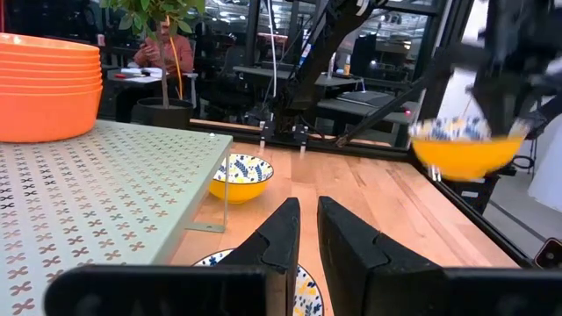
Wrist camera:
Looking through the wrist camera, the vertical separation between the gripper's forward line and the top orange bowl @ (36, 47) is 6.4 cm up.
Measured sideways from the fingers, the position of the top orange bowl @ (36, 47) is 21.9 cm left.
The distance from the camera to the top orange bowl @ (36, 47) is 23.7 cm.
